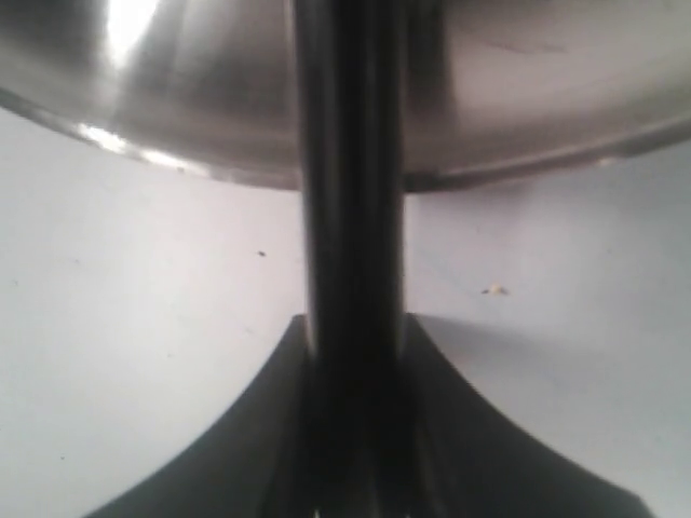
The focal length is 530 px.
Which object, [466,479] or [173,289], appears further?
[173,289]

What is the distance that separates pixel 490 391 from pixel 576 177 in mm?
57

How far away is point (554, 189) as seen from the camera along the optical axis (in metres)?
0.110

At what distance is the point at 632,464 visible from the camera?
134 millimetres

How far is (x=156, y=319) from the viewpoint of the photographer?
14.9 cm

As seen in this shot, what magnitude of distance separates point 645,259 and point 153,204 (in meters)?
0.112

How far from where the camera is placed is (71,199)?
0.452 feet

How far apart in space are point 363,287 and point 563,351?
0.057 meters

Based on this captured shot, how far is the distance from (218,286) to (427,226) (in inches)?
2.26

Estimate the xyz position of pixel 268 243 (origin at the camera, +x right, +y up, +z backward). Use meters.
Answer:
(-0.019, -0.002, -0.130)

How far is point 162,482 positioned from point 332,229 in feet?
0.156

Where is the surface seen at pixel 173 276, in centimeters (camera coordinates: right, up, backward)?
(-4.5, -1.1, -14.1)

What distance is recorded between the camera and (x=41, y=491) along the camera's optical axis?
198 millimetres

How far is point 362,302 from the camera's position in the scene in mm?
96

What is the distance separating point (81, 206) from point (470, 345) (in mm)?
104

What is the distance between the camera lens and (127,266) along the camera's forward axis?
14.3cm

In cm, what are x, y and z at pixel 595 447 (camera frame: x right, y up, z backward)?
(6.2, -5.3, -13.4)

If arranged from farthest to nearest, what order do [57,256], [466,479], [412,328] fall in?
[57,256] → [412,328] → [466,479]

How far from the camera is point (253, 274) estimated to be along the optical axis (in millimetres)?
135

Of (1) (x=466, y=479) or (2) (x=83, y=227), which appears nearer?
(1) (x=466, y=479)

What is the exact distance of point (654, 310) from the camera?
0.377ft

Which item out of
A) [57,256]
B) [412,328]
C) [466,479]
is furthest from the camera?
[57,256]
